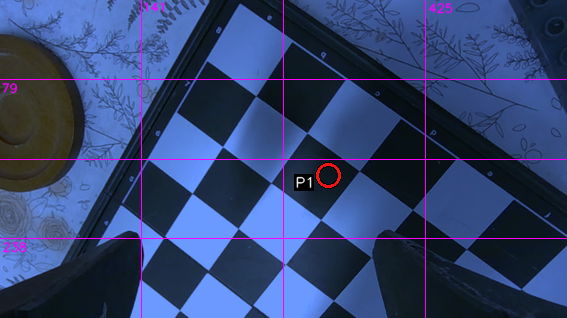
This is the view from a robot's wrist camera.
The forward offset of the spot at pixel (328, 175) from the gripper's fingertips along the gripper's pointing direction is 7.2 cm.
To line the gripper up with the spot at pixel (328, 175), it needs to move 3.9 cm right.
